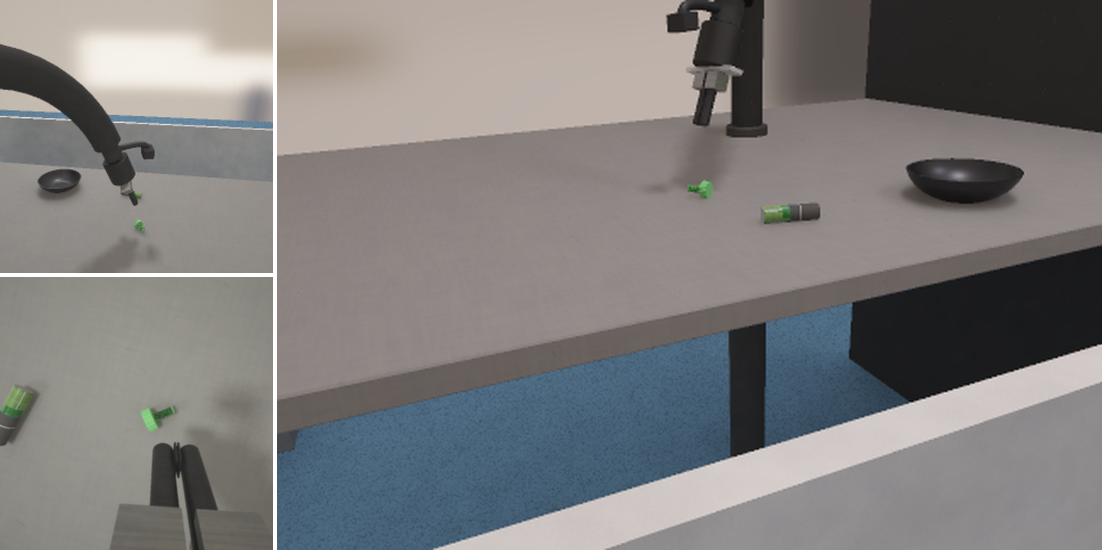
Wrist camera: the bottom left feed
Nearer to camera: the bolt at (153,418), or the spot at (68,436)? the bolt at (153,418)
For this image, is the camera closer to the spot at (59,452) or not, when compared with the spot at (262,423)? Yes or no? no
What distance is there between the battery at (9,415) and the spot at (16,543)? 15.8 centimetres
When you look at this photo, can you tell me which of the two, the spot at (16,543) or the spot at (175,322), is positioned farther away from the camera that took it? the spot at (16,543)
Report the point-to-point distance between the spot at (175,322) and the bolt at (153,418). 10.9 centimetres
